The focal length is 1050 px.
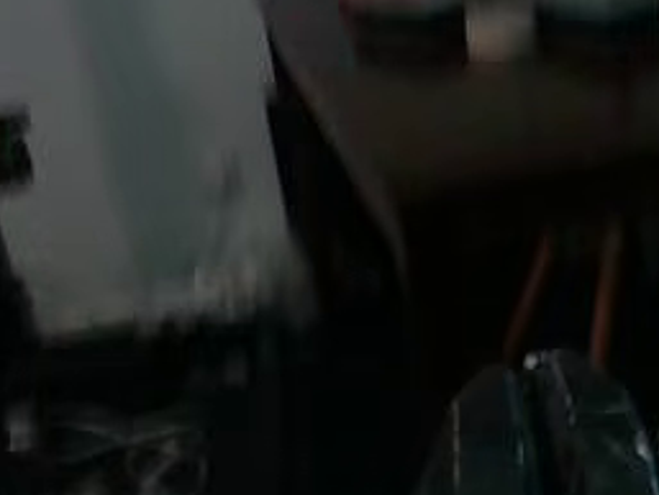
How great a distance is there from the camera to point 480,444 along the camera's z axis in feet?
0.29

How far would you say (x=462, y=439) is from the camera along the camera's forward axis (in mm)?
90

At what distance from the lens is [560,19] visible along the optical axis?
42.46 inches

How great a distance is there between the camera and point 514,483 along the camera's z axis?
84 millimetres

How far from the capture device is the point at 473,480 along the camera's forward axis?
85mm

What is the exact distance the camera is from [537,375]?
0.10 meters

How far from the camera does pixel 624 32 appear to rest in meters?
1.05

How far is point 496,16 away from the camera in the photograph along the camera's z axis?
1099 millimetres
